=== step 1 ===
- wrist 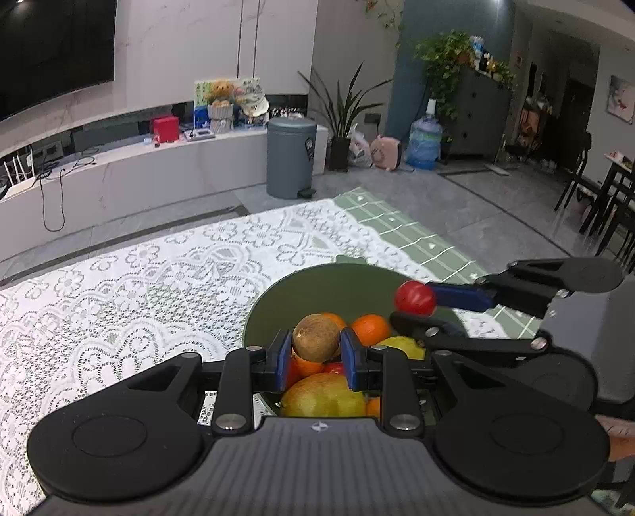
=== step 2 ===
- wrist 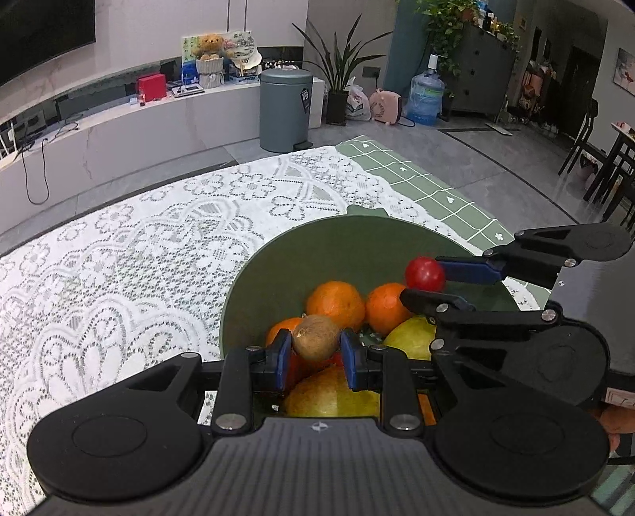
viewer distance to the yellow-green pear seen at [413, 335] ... 19 cm
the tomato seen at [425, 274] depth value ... 19 cm
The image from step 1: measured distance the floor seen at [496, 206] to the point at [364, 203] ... 174 cm
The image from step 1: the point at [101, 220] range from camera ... 117 cm
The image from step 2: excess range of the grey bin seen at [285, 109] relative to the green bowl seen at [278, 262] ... 102 cm
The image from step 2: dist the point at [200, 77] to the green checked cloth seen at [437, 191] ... 139 cm
